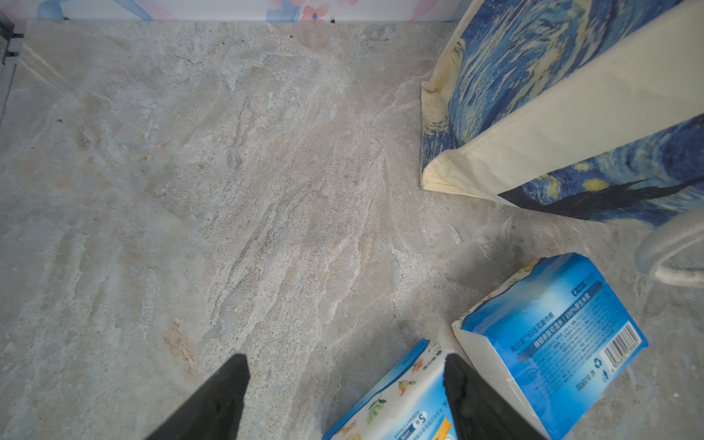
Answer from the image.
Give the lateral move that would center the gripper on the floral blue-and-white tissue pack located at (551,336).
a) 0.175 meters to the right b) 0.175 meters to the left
a) 0.175 meters to the right
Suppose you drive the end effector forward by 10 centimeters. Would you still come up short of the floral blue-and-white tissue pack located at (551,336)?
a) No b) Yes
a) No
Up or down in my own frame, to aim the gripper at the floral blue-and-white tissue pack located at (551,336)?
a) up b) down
b) down
